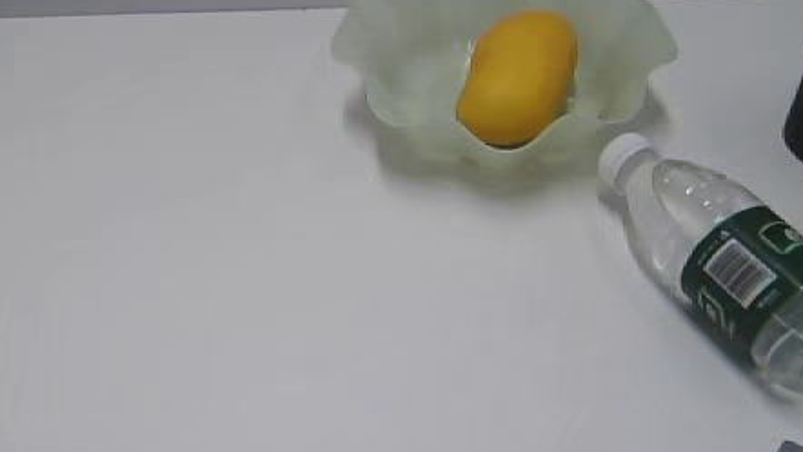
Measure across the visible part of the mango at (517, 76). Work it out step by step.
Actual size ≈ 6.5 cm
Edge pixels: (470, 62), (569, 92)
Size in pixels = √((569 - 470)² + (92 - 62)²) = 103 px
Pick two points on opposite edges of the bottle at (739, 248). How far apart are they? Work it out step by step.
Actual size ≈ 5.8 cm
Edge pixels: (692, 305), (771, 211)
Size in pixels = √((771 - 692)² + (305 - 211)²) = 123 px
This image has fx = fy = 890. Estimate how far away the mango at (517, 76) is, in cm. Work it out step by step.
Distance = focal length × actual size / size in pixels = 890 × 6.5 / 103 = 56.2 cm
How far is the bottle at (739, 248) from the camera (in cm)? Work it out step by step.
Distance = focal length × actual size / size in pixels = 890 × 5.8 / 123 = 42.0 cm
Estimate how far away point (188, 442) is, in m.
0.43
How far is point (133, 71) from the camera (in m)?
0.64
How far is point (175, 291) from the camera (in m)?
0.49
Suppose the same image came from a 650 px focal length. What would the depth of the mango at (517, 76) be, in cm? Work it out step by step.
Distance = focal length × actual size / size in pixels = 650 × 6.5 / 103 = 41.0 cm
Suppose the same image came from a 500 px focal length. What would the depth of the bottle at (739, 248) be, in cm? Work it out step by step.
Distance = focal length × actual size / size in pixels = 500 × 5.8 / 123 = 23.6 cm
